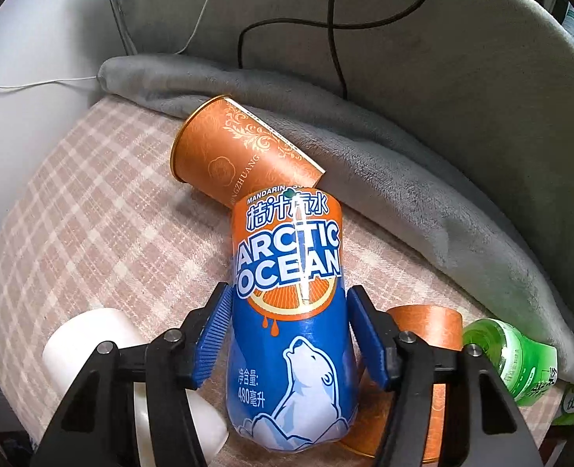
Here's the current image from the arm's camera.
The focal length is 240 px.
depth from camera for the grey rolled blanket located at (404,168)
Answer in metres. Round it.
0.14 m
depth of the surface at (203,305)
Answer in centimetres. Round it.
15 cm
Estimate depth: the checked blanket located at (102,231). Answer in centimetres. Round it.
16 cm
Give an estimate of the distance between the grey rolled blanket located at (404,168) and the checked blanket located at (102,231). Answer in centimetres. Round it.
24 cm
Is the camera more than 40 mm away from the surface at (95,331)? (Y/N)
Y
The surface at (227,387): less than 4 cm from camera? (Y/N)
N
